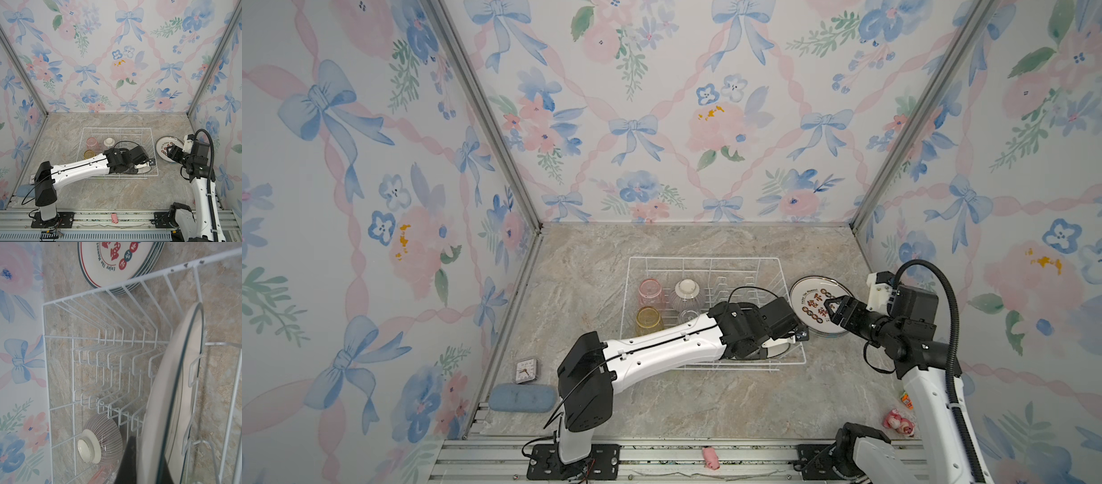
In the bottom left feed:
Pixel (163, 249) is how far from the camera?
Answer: About 235 mm.
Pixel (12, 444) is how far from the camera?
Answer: About 525 mm.
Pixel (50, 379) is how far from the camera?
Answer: About 545 mm.
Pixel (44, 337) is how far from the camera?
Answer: About 550 mm.
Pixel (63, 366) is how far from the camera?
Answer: About 484 mm.
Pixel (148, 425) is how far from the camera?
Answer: About 62 mm.
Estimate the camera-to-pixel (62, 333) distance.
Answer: Approximately 466 mm.
